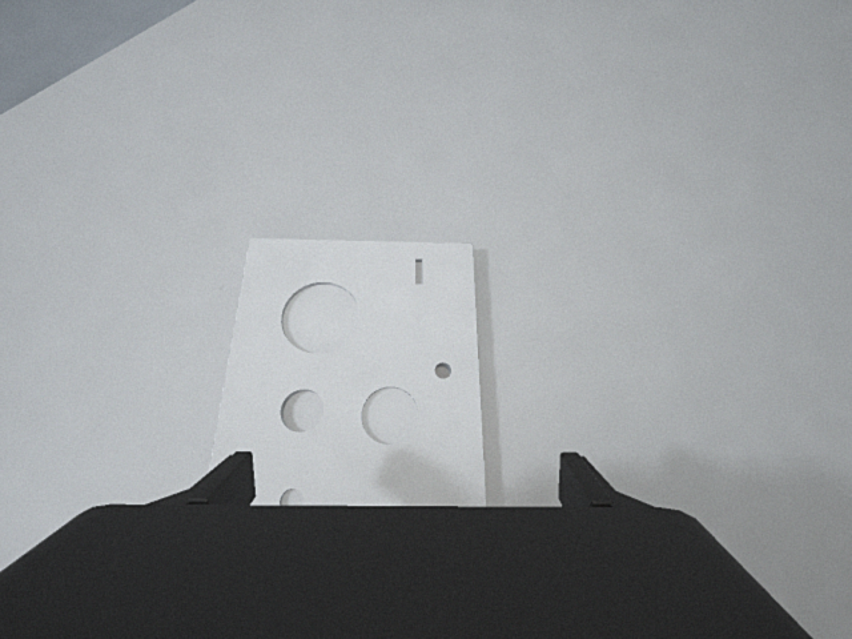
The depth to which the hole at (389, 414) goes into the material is 3 mm.
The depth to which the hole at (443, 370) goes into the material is 9 mm.
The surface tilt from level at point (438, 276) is 0 degrees.
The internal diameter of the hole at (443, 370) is 9 mm.
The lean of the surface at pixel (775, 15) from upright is 90 degrees.
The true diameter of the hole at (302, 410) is 22 mm.
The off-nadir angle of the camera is 21 degrees.
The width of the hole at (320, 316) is 43 mm.
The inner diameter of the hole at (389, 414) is 29 mm.
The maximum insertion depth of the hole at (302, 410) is 5 mm.
